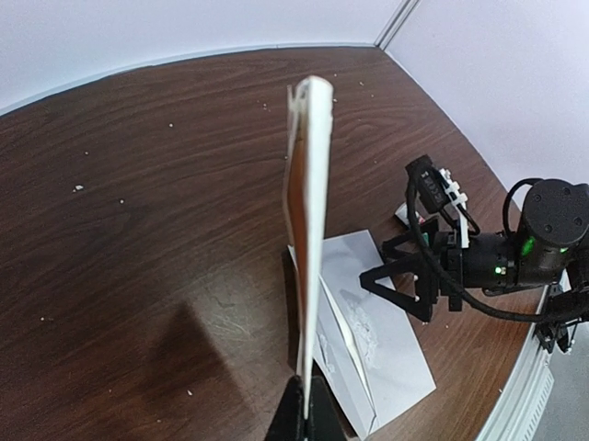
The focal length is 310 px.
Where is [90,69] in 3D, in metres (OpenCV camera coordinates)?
(-0.309, -0.235, 0.338)

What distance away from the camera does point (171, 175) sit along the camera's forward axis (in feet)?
1.057

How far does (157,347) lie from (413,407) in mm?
279

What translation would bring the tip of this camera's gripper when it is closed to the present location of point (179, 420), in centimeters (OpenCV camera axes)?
(-10.6, 11.1, 12.5)

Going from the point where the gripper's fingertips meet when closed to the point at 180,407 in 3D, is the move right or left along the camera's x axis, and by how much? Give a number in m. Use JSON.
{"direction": "left", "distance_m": 0.106}

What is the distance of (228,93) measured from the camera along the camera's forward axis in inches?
16.32

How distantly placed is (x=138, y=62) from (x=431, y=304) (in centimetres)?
51.2

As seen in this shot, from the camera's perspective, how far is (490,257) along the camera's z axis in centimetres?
25.3

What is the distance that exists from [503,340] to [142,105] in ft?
2.075

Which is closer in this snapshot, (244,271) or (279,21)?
(244,271)

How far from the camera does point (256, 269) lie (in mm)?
311

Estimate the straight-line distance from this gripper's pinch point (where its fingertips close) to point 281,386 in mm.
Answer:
198

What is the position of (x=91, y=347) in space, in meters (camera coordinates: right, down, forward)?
(-0.185, 0.103, 0.216)

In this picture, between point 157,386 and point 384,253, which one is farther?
point 384,253

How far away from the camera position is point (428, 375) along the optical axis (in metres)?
0.324

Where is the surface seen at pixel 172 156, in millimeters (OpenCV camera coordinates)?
(-151, -86, 333)

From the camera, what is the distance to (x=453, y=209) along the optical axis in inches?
10.53

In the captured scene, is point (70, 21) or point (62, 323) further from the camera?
point (70, 21)

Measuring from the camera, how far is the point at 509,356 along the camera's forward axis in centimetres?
39.1

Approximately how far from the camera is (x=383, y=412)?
0.284 m

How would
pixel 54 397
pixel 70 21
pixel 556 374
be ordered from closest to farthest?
1. pixel 54 397
2. pixel 70 21
3. pixel 556 374

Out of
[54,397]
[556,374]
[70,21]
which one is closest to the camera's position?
[54,397]

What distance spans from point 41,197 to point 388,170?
46.8 cm

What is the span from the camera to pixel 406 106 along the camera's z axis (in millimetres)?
592

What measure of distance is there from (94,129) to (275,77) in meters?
0.296

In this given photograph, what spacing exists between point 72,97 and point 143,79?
10.6 centimetres

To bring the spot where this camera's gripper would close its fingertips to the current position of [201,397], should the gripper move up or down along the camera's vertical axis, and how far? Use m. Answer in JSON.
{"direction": "down", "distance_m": 0.093}
